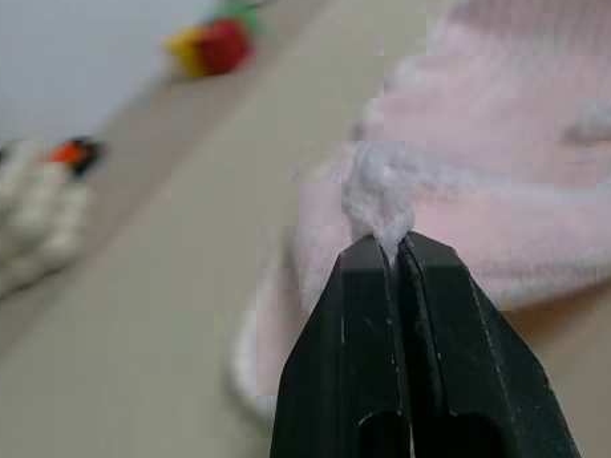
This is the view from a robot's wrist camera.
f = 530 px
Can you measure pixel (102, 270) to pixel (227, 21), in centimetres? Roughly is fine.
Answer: 28 cm
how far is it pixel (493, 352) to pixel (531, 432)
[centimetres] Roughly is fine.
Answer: 1 cm
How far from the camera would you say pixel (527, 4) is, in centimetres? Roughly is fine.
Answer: 24 cm
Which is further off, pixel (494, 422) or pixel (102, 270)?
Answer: pixel (102, 270)
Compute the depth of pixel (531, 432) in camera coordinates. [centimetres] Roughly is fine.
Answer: 6 cm
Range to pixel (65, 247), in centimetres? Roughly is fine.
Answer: 40 cm
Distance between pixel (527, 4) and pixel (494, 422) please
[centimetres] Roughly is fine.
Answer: 24 cm
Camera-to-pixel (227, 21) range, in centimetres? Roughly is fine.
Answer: 51 cm
